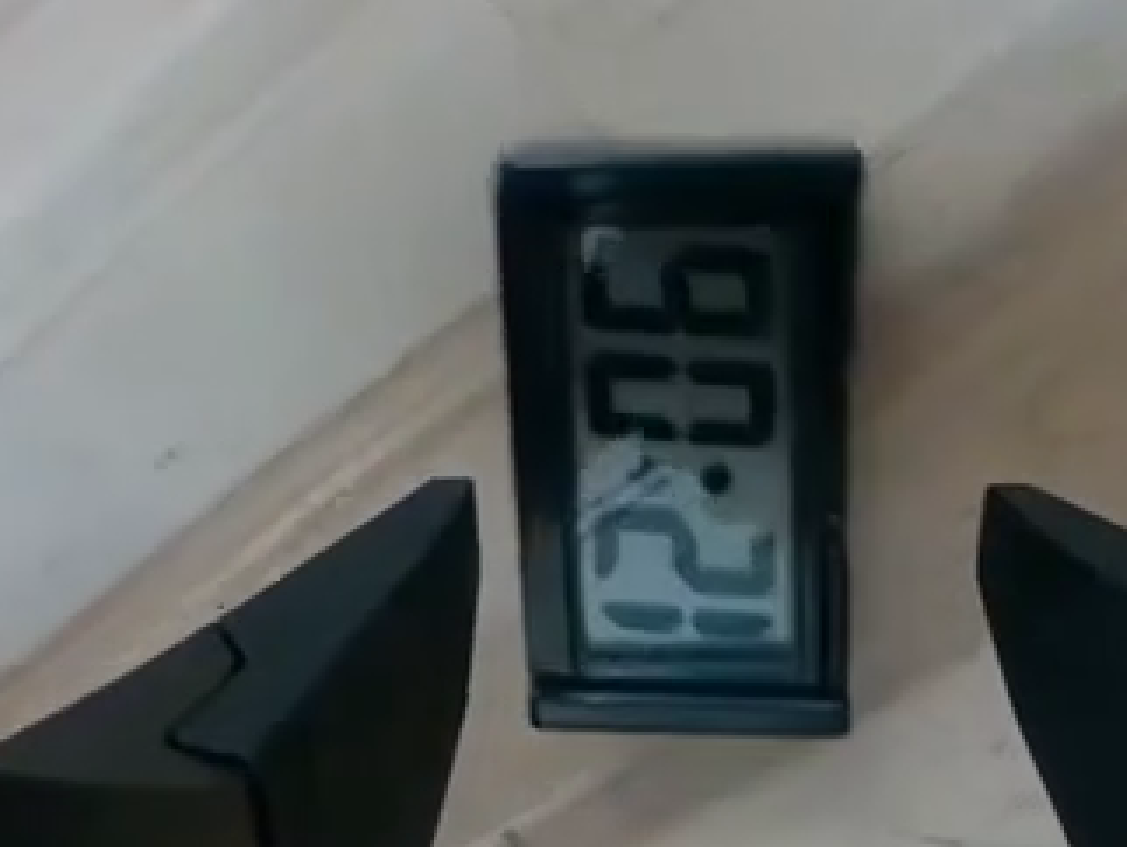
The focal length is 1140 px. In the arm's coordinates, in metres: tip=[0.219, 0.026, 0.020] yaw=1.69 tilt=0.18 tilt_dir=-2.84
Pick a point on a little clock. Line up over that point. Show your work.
Little clock: at (680, 428)
Going straight down, the gripper lands at: (720, 500)
Gap right in the image ≈ -0.004 m
Gap up in the image ≈ 0.008 m
Image right, in the arm's axes = (cos(yaw), sin(yaw)) = (cos(1.69), sin(1.69)) = (-0.119, 0.993)
Image up, in the arm's axes = (-sin(yaw), cos(yaw)) = (-0.993, -0.119)
Move = gap right × image right + gap up × image up = -0.004 × (-0.119, 0.993) + 0.008 × (-0.993, -0.119) = (-0.007, -0.005) m
New position = tip + move = (0.219, 0.026) + (-0.007, -0.005) = (0.212, 0.021) m
Distance to move = √((-0.007)² + (-0.005)²) = 0.009 m
Lined up to begin with (within 0.02 m)? 0.009 < 0.02, so yes
